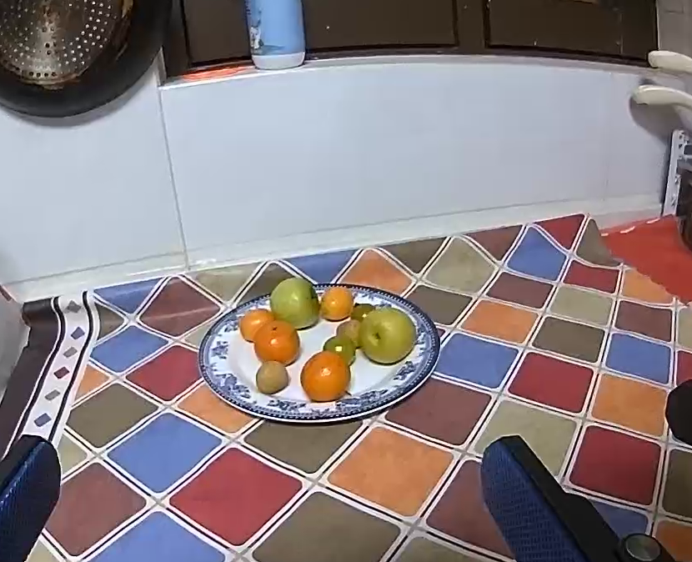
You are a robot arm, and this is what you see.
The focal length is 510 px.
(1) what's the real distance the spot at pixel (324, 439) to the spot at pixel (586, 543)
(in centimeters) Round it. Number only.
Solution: 32
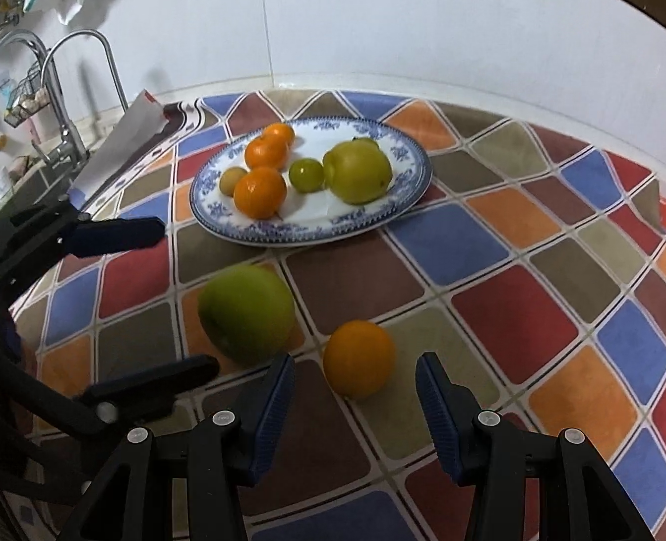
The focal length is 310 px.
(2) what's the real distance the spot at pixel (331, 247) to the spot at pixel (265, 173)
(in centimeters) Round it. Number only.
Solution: 7
